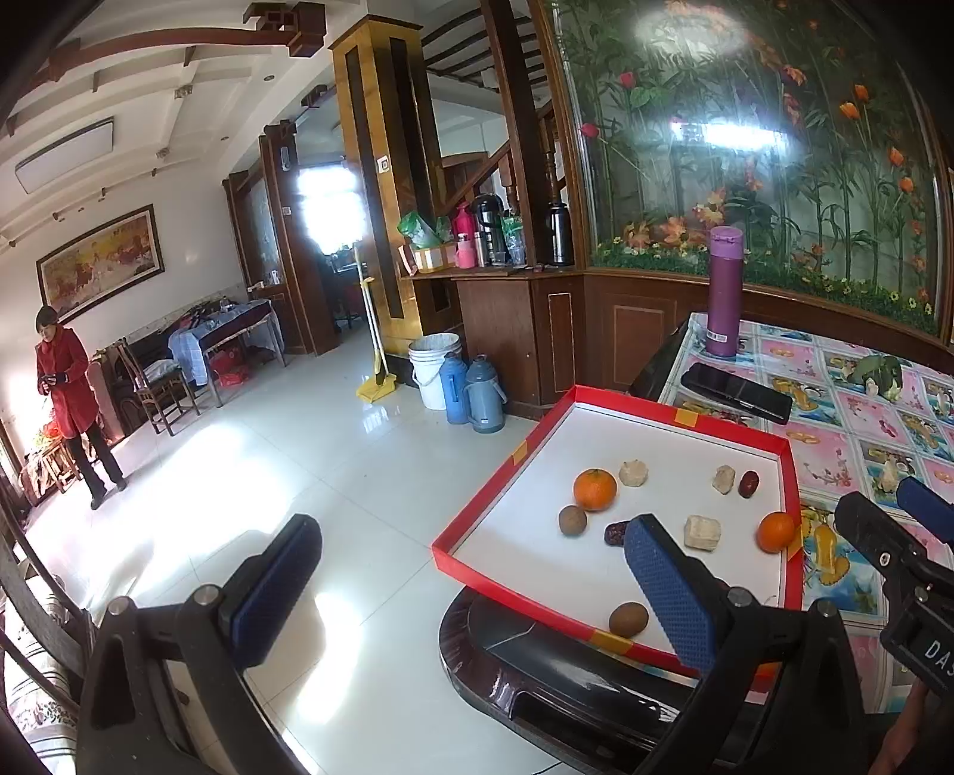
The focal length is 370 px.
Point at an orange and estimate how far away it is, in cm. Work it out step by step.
Position in the image: (594, 488)
Opposite edges: (595, 468), (595, 511)
Apparent span = 511 − 468 = 43 px
Physical span ≈ 3.4 cm
Depth = focal length × physical span / apparent span = 370 × 3.4 / 43 = 29.3 cm
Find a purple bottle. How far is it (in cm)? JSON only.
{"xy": [727, 243], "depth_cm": 43.7}
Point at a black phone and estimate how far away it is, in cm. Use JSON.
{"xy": [714, 383], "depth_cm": 42.8}
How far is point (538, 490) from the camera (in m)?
0.312
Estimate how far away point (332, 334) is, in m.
3.568
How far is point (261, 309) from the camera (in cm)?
309.3
